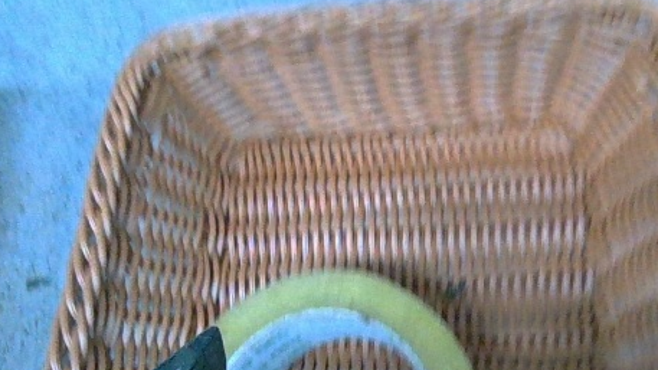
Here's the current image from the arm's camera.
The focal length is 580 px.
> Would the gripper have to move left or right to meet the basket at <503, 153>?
The answer is right.
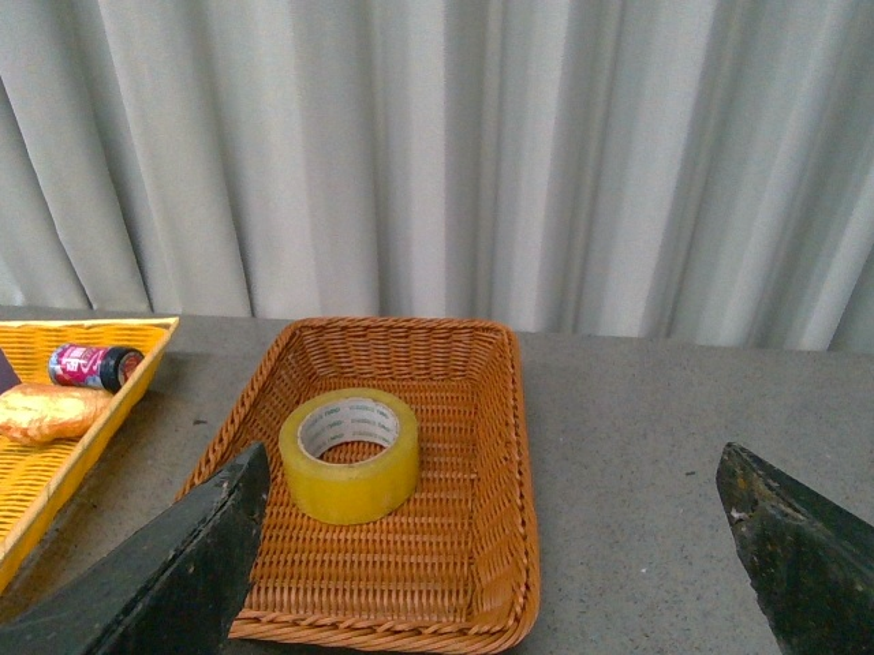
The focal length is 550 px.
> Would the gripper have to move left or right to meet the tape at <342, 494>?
The answer is left.
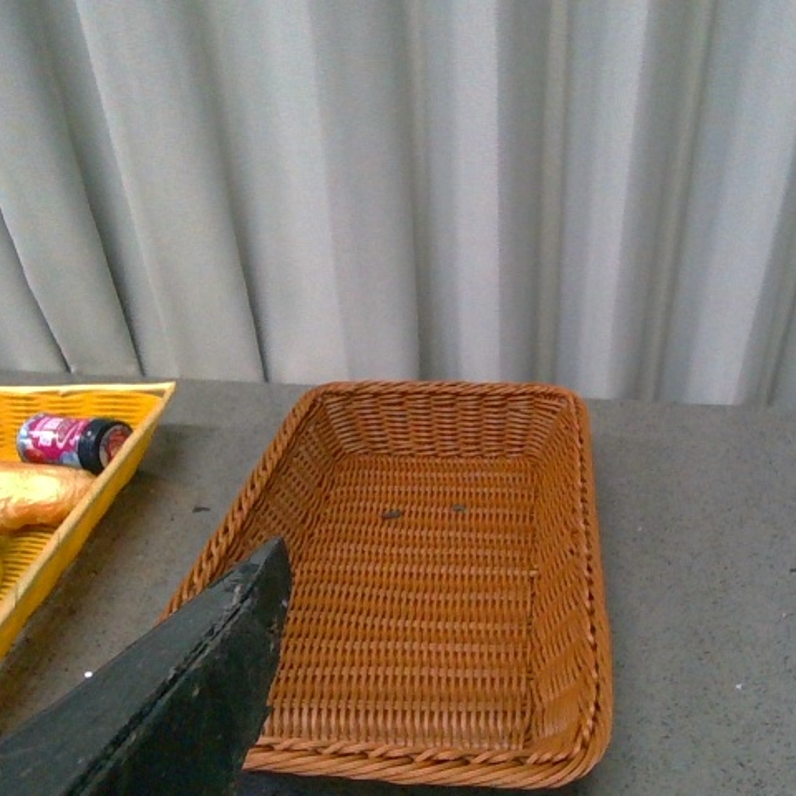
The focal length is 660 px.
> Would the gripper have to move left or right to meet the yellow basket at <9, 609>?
The answer is left.
